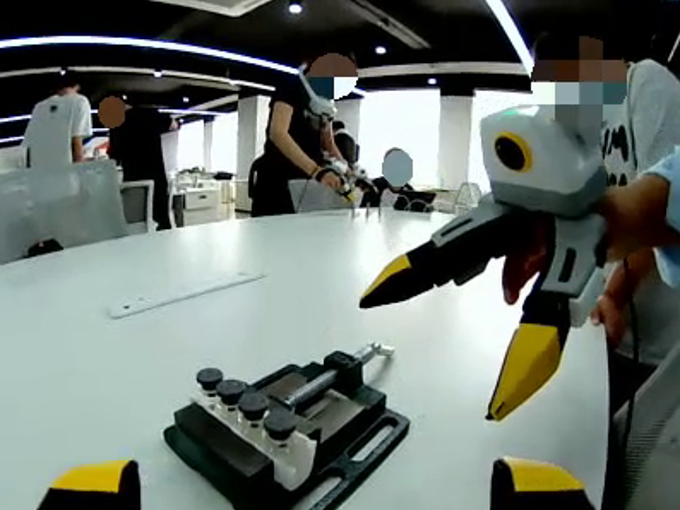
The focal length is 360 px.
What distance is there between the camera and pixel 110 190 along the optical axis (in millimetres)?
974

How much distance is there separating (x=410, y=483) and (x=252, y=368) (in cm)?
19.5

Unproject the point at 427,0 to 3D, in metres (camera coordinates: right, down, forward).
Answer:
(0.950, -2.799, 3.131)

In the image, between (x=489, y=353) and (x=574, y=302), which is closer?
(x=574, y=302)

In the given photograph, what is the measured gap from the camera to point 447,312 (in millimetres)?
527

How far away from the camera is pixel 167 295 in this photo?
521mm

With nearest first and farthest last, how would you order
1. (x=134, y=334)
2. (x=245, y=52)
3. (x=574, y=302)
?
(x=574, y=302) → (x=134, y=334) → (x=245, y=52)

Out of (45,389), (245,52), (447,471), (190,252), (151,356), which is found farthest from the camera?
(245,52)

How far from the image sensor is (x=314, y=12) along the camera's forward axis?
3.50 m

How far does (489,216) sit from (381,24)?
4465 millimetres

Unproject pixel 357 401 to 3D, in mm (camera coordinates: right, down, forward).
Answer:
(14, 113, 263)

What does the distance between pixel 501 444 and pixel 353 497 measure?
0.13 metres

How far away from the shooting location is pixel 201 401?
0.21 metres

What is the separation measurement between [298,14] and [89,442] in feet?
14.68

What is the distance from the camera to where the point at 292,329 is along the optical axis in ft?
1.43

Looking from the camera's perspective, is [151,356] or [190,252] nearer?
[151,356]

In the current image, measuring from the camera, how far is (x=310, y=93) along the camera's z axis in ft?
5.00

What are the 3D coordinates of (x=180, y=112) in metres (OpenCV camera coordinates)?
(-2.902, -2.753, 5.911)

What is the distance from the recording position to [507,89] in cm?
458.3

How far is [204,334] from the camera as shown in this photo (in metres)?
0.41

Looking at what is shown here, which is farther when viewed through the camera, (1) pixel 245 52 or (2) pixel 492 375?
(1) pixel 245 52

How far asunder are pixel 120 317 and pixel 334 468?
377mm

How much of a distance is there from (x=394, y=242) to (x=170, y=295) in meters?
0.69
